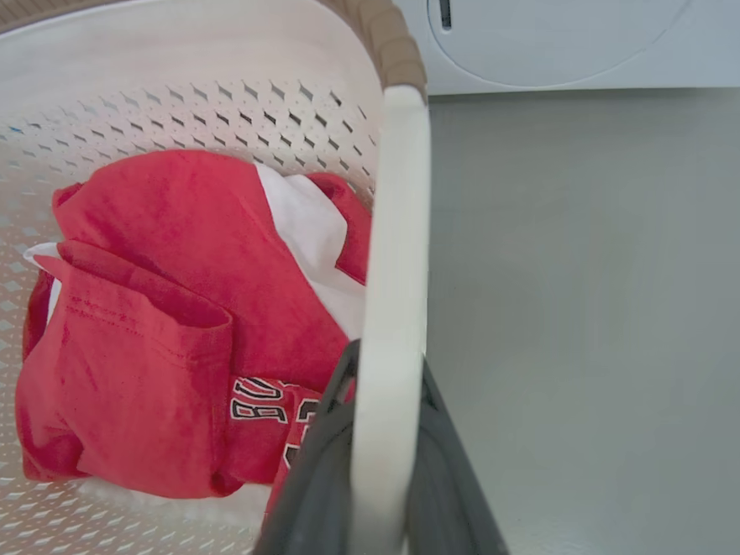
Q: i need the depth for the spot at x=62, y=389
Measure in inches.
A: Approximately 7.4 inches.
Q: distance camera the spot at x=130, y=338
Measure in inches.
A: Approximately 7.4 inches.
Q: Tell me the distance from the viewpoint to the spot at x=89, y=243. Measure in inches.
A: Approximately 8.0 inches.
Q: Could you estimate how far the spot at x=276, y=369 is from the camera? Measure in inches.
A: Approximately 7.7 inches.
